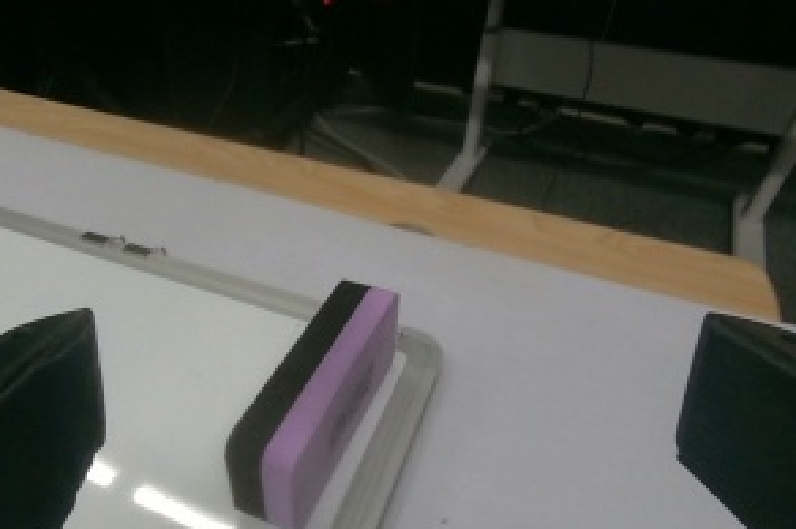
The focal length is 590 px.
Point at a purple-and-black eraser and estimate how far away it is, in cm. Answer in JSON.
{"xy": [293, 432], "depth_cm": 21.3}
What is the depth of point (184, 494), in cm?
25.0
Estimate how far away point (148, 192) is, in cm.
44.9
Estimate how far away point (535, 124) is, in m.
1.955
